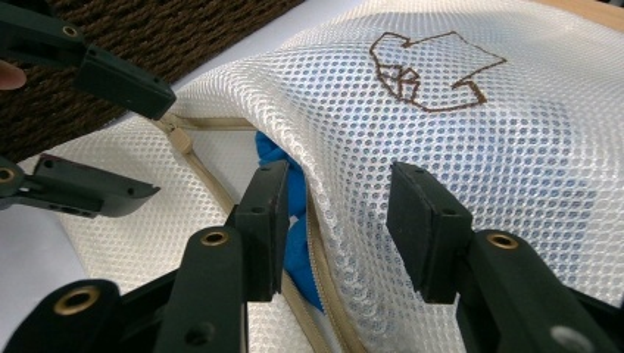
For this image, is the point at (72, 206) less than 5 centimeters away from the camera? Reply YES or NO.
NO.
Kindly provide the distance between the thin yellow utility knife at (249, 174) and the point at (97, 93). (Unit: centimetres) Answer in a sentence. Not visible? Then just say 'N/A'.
N/A
For this photo, is the blue cloth or the point at (21, 280) closer to the camera? Tell me briefly. Not visible? Then just say 'N/A'.
The blue cloth, it seems.
